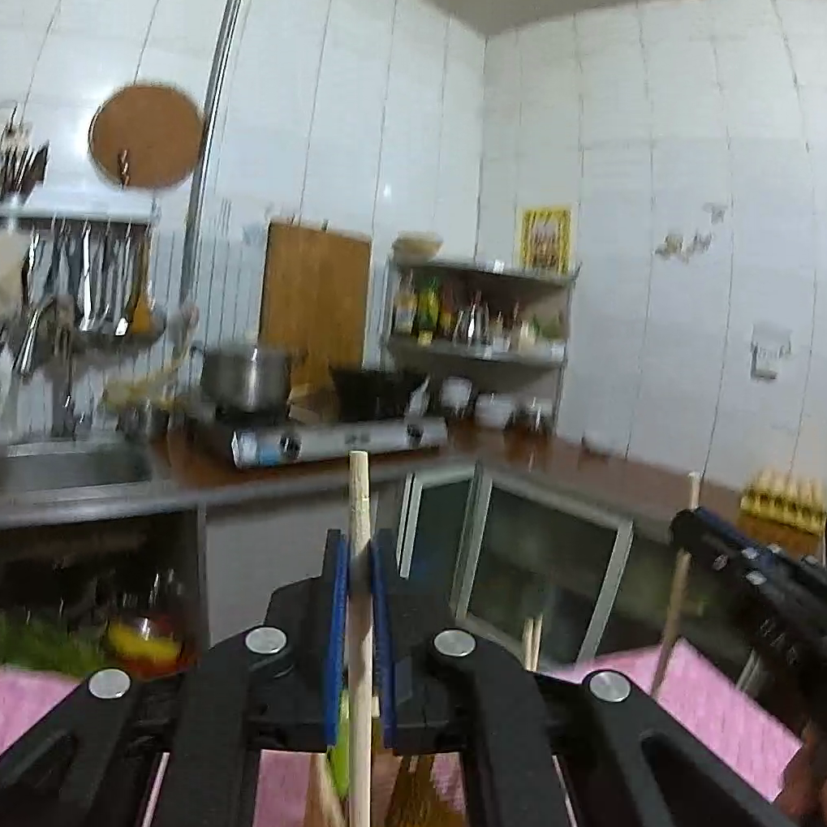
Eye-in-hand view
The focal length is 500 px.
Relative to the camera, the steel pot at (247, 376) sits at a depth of 4 feet.
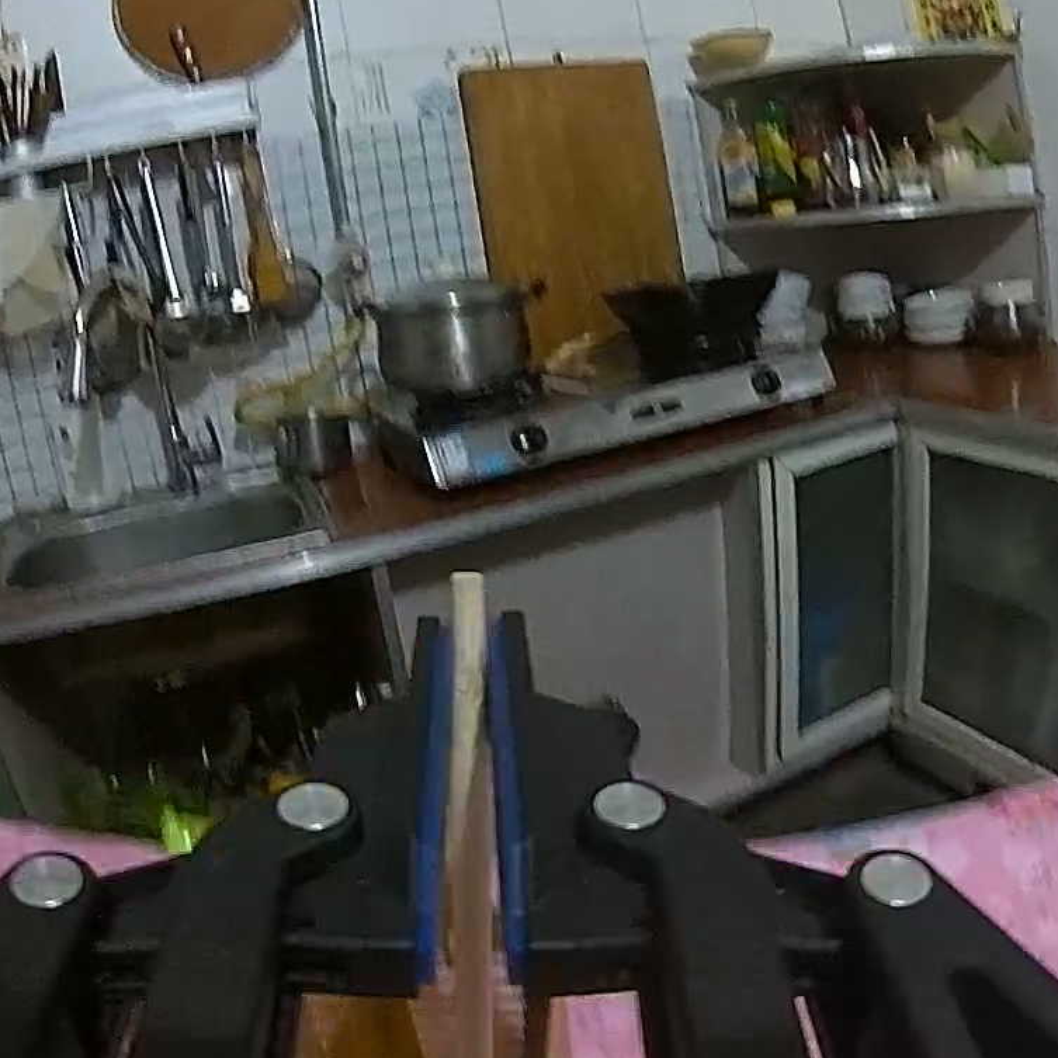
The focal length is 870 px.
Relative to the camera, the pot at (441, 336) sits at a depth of 4 feet.
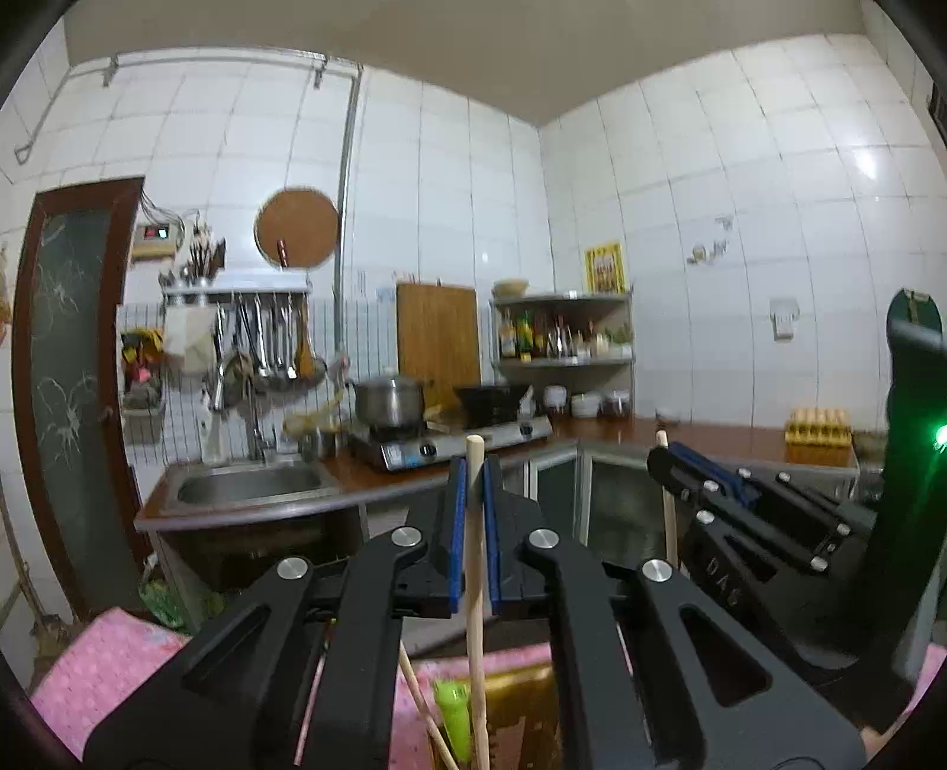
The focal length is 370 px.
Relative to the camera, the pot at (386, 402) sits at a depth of 4 feet.
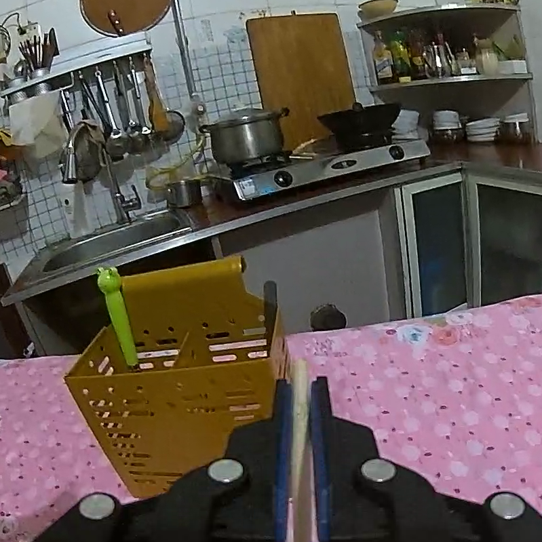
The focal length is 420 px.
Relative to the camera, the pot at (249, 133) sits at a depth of 4 feet.
